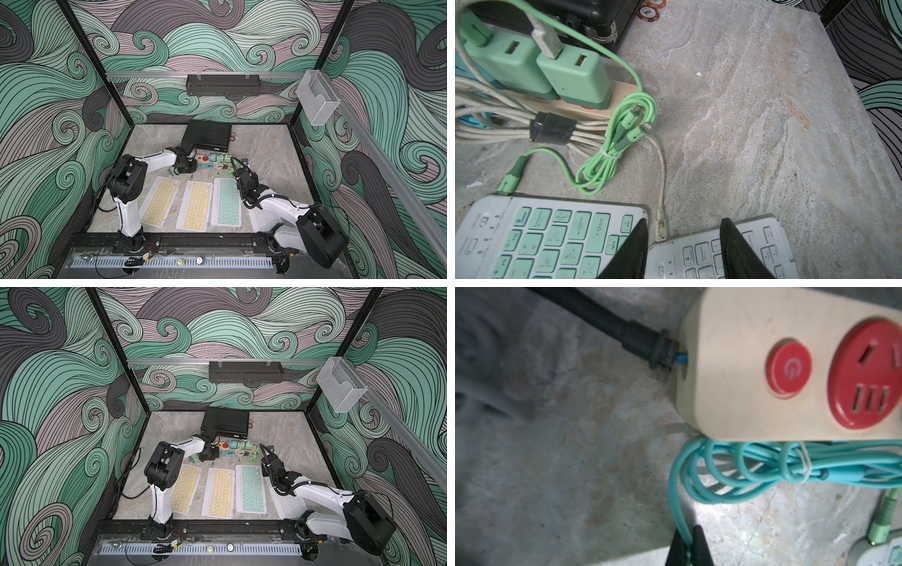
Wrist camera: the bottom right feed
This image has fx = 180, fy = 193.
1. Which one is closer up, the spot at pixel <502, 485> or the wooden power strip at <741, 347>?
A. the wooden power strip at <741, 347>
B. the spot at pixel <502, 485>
A. the wooden power strip at <741, 347>
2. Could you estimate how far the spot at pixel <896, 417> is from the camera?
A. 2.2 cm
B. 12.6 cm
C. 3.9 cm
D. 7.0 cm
D. 7.0 cm
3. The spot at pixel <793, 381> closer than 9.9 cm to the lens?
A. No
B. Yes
B. Yes
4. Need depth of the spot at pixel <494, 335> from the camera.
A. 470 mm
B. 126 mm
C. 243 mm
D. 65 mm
D. 65 mm
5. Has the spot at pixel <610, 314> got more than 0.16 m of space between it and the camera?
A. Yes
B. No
B. No
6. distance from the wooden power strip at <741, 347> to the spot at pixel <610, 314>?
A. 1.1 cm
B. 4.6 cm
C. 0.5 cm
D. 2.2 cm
B. 4.6 cm
